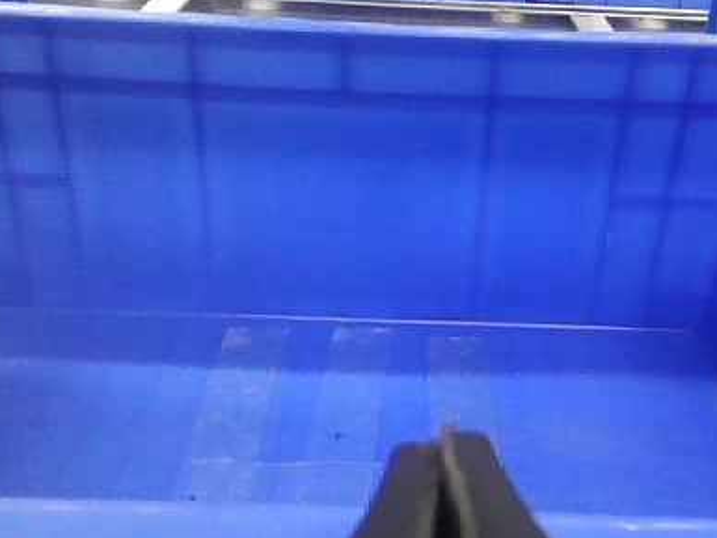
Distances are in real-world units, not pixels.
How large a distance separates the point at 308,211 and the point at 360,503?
0.149 metres

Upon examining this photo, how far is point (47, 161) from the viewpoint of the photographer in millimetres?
442

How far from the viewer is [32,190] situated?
1.477 feet

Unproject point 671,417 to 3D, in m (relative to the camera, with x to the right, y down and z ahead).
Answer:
(0.141, 0.067, 0.404)

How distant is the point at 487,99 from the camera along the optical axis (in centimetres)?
40.8

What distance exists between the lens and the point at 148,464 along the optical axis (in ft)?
1.243

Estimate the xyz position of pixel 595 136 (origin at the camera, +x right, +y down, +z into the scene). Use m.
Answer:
(0.109, -0.061, 0.413)

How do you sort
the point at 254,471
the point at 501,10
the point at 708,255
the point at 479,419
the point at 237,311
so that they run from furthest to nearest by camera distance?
the point at 501,10, the point at 237,311, the point at 708,255, the point at 479,419, the point at 254,471

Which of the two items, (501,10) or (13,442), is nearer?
(13,442)

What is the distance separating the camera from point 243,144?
42.8cm

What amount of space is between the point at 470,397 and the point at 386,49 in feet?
0.531

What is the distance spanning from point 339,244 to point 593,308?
0.133 meters

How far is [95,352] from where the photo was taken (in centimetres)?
45.2

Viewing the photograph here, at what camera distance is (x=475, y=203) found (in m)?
0.434

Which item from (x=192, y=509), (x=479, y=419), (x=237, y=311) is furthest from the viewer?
(x=237, y=311)

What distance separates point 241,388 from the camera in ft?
1.404

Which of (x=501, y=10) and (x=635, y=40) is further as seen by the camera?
(x=501, y=10)

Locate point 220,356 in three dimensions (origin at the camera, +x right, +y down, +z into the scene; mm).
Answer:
(-66, 42, 448)

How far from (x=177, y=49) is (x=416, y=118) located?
4.28 inches

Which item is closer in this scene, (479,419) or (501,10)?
(479,419)

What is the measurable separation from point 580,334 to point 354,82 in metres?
0.172

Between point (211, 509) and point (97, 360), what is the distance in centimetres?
31.1

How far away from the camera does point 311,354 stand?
0.449 m
